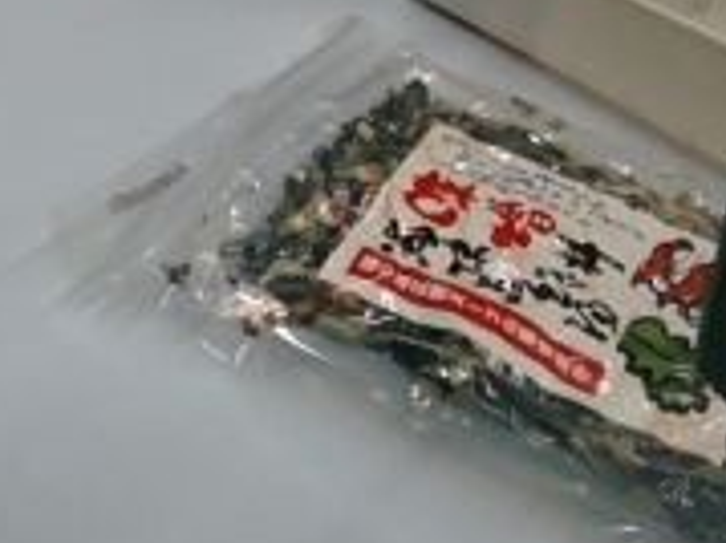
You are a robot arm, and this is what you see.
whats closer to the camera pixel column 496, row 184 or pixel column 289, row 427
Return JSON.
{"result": "pixel column 289, row 427"}
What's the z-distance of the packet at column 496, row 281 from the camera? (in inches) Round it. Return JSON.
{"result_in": 11}
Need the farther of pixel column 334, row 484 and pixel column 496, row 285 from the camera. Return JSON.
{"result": "pixel column 496, row 285"}
